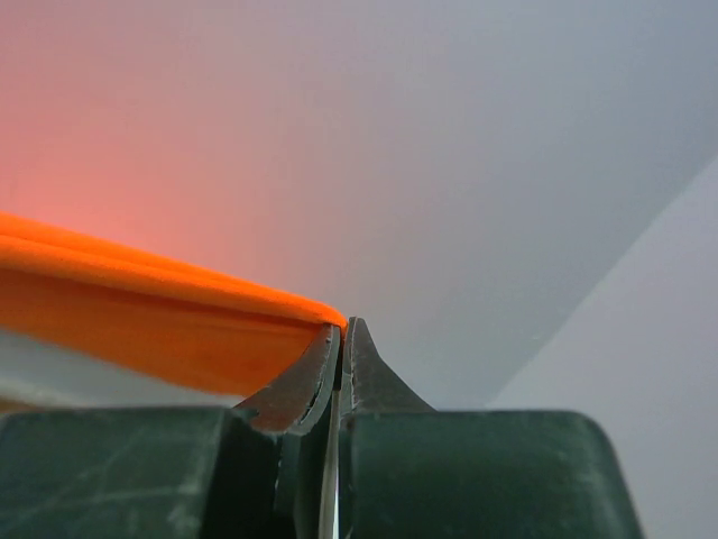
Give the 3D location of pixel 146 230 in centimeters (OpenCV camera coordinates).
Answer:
(-17.8, -3.5, 36.5)

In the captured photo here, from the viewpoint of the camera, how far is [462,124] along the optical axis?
33.7cm

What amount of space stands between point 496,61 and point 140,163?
0.891 ft

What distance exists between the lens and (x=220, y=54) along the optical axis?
293 mm

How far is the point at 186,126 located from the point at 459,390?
0.40m

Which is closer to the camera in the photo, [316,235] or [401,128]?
[401,128]

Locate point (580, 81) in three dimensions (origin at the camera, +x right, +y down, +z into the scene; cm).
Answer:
(16.4, -14.3, 32.9)

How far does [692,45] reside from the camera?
0.32m

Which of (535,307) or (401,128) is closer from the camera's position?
(401,128)

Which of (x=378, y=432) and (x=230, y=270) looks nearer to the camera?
(x=378, y=432)

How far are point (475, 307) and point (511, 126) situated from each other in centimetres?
17.6

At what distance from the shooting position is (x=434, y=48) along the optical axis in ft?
1.01

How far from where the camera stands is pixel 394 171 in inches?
13.87

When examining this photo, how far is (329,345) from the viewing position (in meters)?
0.12

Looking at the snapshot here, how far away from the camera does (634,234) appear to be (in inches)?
15.88

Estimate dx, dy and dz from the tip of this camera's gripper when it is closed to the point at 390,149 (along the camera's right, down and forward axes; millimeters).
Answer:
(28, -114, 193)

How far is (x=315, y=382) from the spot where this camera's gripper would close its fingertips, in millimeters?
57

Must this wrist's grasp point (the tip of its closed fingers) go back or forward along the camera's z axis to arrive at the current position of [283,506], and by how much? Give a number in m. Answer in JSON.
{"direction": "back", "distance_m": 0.095}

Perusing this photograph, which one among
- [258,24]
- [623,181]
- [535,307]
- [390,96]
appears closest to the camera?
[258,24]

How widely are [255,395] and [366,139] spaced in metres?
0.28

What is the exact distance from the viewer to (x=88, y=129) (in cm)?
31.1

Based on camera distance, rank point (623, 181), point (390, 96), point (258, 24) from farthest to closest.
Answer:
point (623, 181) → point (390, 96) → point (258, 24)

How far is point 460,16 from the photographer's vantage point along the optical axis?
299 mm

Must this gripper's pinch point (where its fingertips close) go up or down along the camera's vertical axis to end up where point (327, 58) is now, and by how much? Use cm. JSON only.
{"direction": "up", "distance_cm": 16.6}

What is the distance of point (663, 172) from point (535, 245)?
0.12m

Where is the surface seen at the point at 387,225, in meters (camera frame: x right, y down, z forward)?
(0.022, -0.040, 0.377)

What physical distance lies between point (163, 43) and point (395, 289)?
0.868ft
